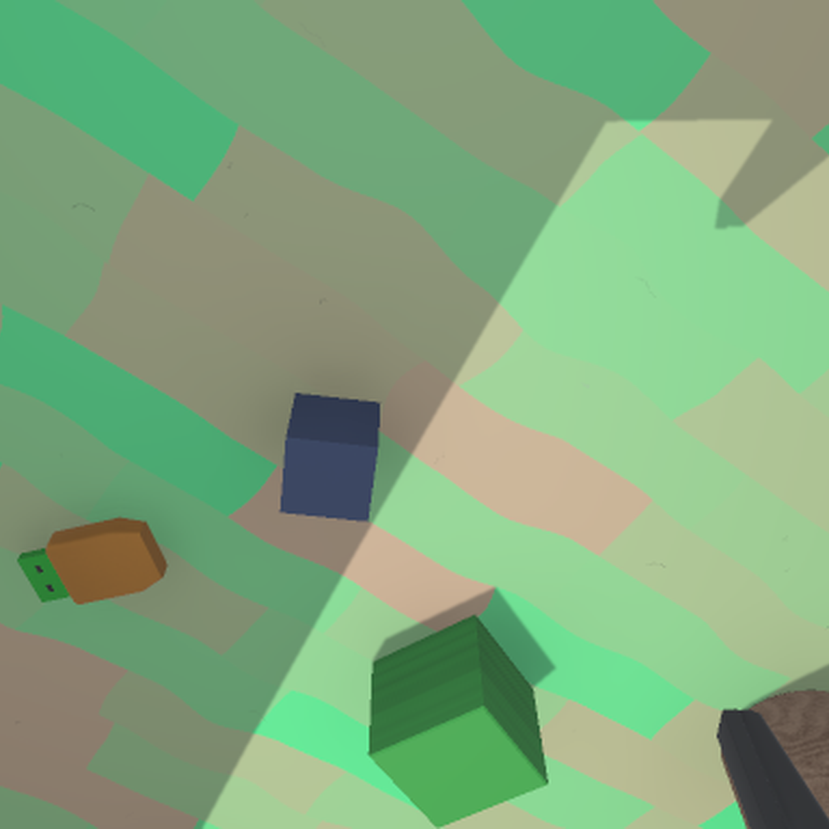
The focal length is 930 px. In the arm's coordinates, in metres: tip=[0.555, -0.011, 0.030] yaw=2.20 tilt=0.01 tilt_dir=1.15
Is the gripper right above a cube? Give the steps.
Cube: at (331, 456)
Where the gripper would land: (366, 391)
Gap right in the picture ≈ -0.007 m
Gap up in the picture ≈ -0.005 m
Picture right, in the arm's axes = (cos(yaw), sin(yaw)) = (cos(2.20), sin(2.20)) = (-0.589, 0.808)
Picture up, in the arm's axes = (-sin(yaw), cos(yaw)) = (-0.808, -0.589)
Move = gap right × picture right + gap up × picture up = -0.007 × (-0.589, 0.808) + (-0.005) × (-0.808, -0.589) = (0.008, -0.003) m
New position = tip + move = (0.555, -0.011) + (0.008, -0.003) = (0.563, -0.014) m
Distance to move = √(0.008² + (-0.003)²) = 0.009 m
Lined up (within 0.02 m)? 0.009 < 0.02, so yes
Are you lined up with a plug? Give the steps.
Plug: at (96, 562)
Where the gripper would land: (366, 391)
Gap right in the picture ≈ -0.066 m
Gap up in the picture ≈ -0.042 m
Picture right, in the arm's axes = (cos(yaw), sin(yaw)) = (cos(2.20), sin(2.20)) = (-0.589, 0.808)
Picture up, in the arm's axes = (-sin(yaw), cos(yaw)) = (-0.808, -0.589)
Move = gap right × picture right + gap up × picture up = -0.066 × (-0.589, 0.808) + (-0.042) × (-0.808, -0.589) = (0.073, -0.029) m
New position = tip + move = (0.555, -0.011) + (0.073, -0.029) = (0.628, -0.040) m
Distance to move = √(0.073² + (-0.029)²) = 0.079 m
Lined up (within 0.02 m)? 0.079 ≥ 0.02, so no
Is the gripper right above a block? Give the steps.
Block: at (456, 724)
Where the gripper would land: (366, 391)
Gap right in the picture ≈ 0.020 m
Gap up in the picture ≈ -0.071 m
Picture right, in the arm's axes = (cos(yaw), sin(yaw)) = (cos(2.20), sin(2.20)) = (-0.589, 0.808)
Picture up, in the arm's axes = (-sin(yaw), cos(yaw)) = (-0.808, -0.589)
Move = gap right × picture right + gap up × picture up = 0.020 × (-0.589, 0.808) + (-0.071) × (-0.808, -0.589) = (0.046, 0.058) m
New position = tip + move = (0.555, -0.011) + (0.046, 0.058) = (0.601, 0.047) m
Distance to move = √(0.046² + 0.058²) = 0.074 m
Lined up (within 0.02 m)? 0.074 ≥ 0.02, so no
